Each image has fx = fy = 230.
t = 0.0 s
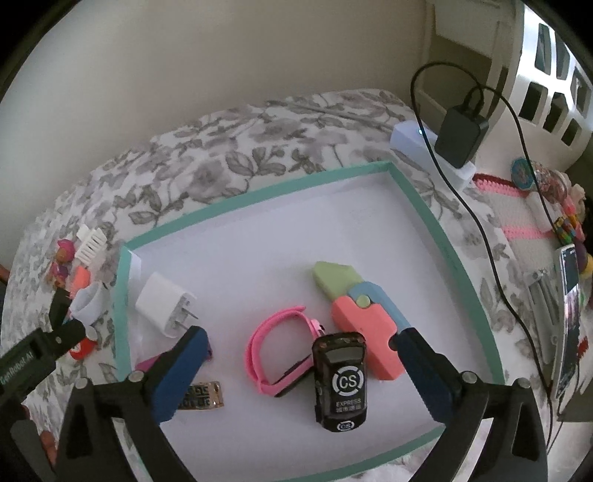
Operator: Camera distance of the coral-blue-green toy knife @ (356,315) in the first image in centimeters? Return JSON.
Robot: {"value_cm": 14.7}
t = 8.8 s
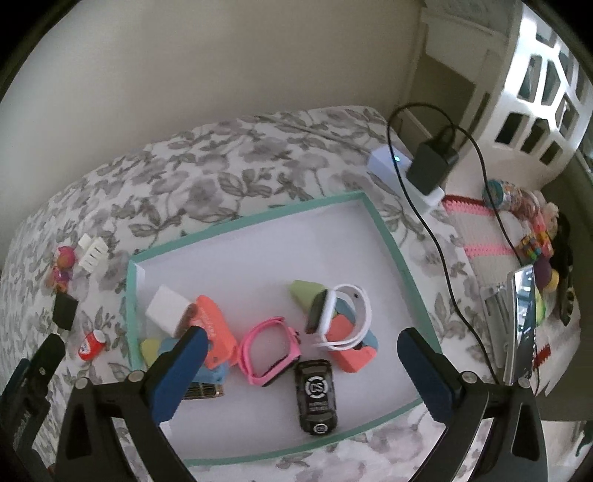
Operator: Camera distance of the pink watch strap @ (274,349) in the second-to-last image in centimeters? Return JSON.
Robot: {"value_cm": 16.0}
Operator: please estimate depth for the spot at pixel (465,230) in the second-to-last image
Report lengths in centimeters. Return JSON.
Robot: {"value_cm": 19.5}
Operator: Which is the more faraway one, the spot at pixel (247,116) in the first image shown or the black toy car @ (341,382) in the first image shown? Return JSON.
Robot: {"value": "spot at pixel (247,116) in the first image shown"}
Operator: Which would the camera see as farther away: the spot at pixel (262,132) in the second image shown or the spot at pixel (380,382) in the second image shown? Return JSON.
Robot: {"value": "spot at pixel (262,132) in the second image shown"}
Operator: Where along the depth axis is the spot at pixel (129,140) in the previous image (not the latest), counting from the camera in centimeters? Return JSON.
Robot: {"value_cm": 35.7}
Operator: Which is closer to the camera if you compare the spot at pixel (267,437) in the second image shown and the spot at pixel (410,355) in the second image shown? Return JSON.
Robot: {"value": "spot at pixel (410,355) in the second image shown"}
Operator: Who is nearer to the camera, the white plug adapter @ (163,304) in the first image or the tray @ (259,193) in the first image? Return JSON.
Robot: {"value": "white plug adapter"}
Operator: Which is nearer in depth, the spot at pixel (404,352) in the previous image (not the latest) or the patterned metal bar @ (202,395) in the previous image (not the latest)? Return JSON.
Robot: {"value": "spot at pixel (404,352) in the previous image (not the latest)"}
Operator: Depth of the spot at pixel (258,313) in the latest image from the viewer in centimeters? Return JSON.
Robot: {"value_cm": 22.0}
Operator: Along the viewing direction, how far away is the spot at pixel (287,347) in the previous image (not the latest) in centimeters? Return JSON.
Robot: {"value_cm": 15.9}
